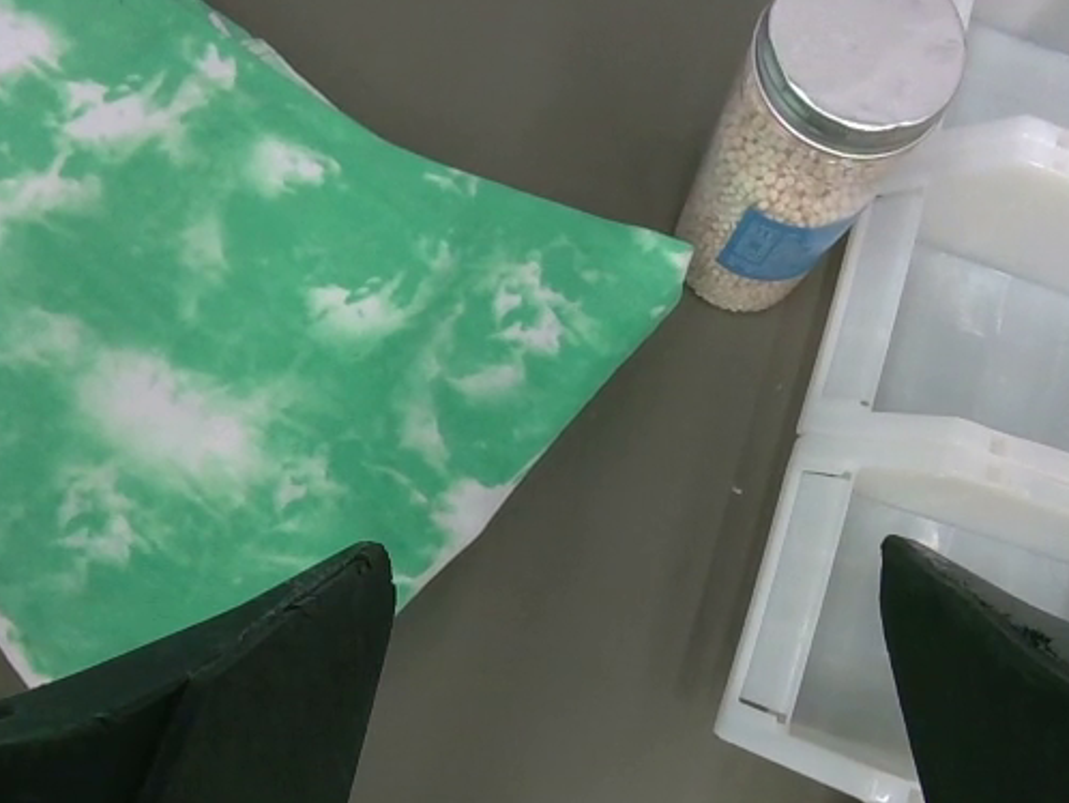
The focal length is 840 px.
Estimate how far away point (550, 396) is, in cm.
30.8
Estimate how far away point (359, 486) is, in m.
0.309
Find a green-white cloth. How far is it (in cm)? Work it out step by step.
Pixel: (241, 338)
Endpoints: (20, 671), (335, 111)
Size in the image = √((335 - 20)² + (671 - 111)²) = 643 px
True size ≈ 23.1 cm
Depth = focal length · true size / size in the image = 840 · 23.1 / 643 = 30.2 cm
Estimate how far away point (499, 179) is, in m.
0.363
